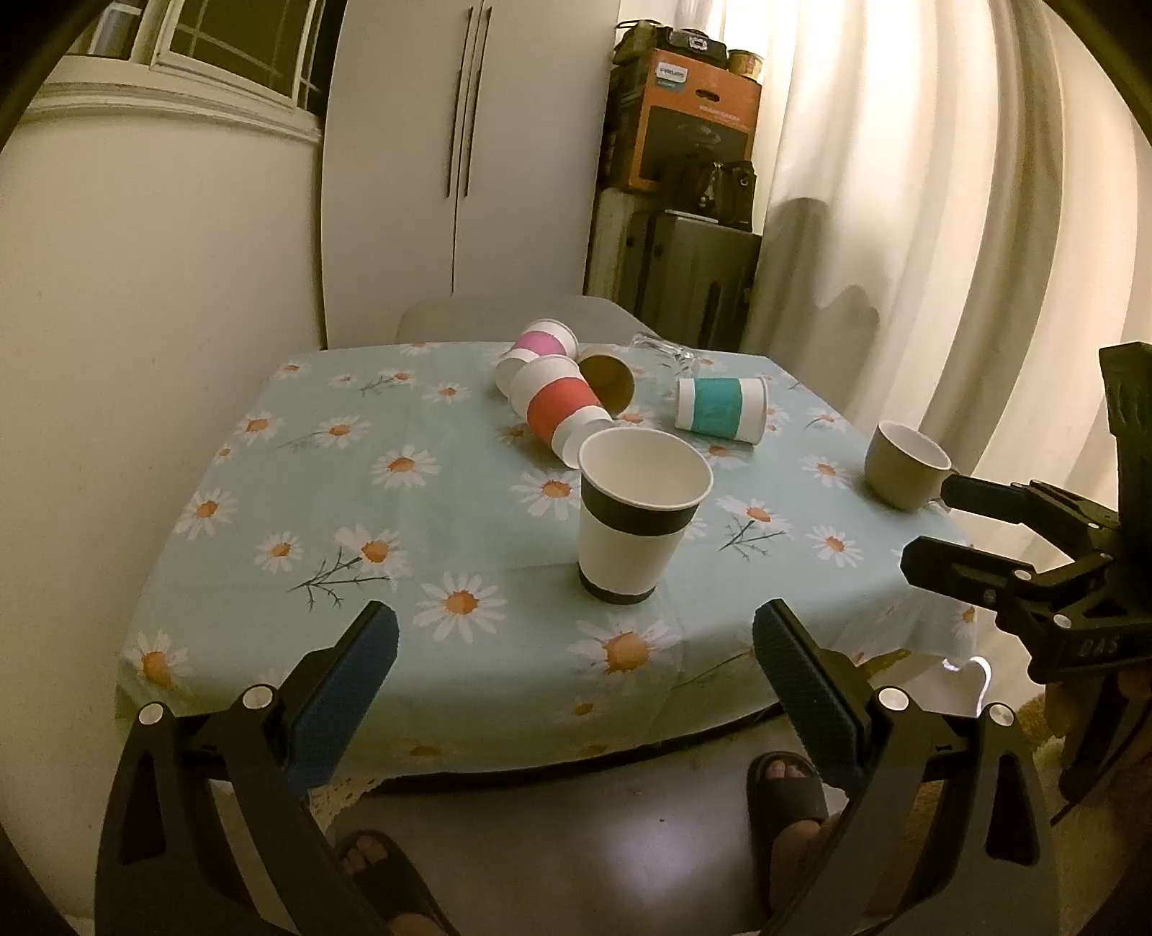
If the tan mug were pushed toward the left edge of the photo, would it get horizontally farther from the brown cup at 609,375?
no
If x runs from the photo's left edge rightward, is the teal-banded cup at 721,409's x minus the pink-banded cup at 541,343's x positive?
yes
In image coordinates where x increases rightward, what sign, positive or negative, does the horizontal displacement from the tan mug to the teal-banded cup at 721,409 have?
negative
If the light blue daisy cloth at 361,490 were slid straight up to the top edge of the photo, would it still be in the right half?
no
